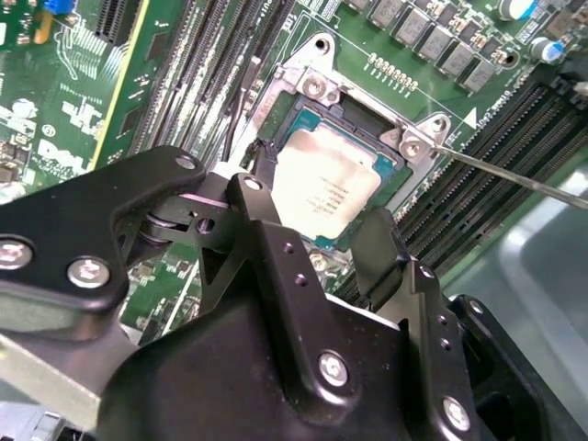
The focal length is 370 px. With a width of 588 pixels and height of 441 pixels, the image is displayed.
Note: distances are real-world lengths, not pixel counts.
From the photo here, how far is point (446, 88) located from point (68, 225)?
135 millimetres

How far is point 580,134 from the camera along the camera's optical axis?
0.474ft

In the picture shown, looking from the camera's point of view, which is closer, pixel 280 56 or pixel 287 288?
pixel 287 288

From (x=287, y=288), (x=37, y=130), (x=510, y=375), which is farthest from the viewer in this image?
(x=37, y=130)

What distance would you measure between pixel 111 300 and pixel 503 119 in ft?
0.492

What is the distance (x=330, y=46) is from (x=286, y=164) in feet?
0.157

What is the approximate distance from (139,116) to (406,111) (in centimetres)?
10.6

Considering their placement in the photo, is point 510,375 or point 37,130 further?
point 37,130

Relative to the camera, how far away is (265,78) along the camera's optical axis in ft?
0.458

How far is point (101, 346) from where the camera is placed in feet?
0.203

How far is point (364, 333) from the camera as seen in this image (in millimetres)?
85

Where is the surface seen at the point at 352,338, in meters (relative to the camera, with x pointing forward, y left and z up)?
(0.081, -0.013, -0.027)

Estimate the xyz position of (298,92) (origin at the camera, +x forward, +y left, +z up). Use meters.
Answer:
(0.142, -0.002, 0.049)

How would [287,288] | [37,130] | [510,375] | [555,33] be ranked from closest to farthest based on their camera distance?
[287,288] < [510,375] < [555,33] < [37,130]

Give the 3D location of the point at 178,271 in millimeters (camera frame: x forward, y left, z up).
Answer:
(196, 61, -29)

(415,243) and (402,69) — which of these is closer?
(402,69)

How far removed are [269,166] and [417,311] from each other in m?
0.072

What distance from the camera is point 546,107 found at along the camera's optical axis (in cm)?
13.9

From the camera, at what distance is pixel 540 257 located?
0.157 meters

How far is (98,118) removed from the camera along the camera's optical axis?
15.2cm

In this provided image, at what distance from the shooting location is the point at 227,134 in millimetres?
149

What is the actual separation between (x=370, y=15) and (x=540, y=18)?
0.198 feet

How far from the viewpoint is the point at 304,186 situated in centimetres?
15.6
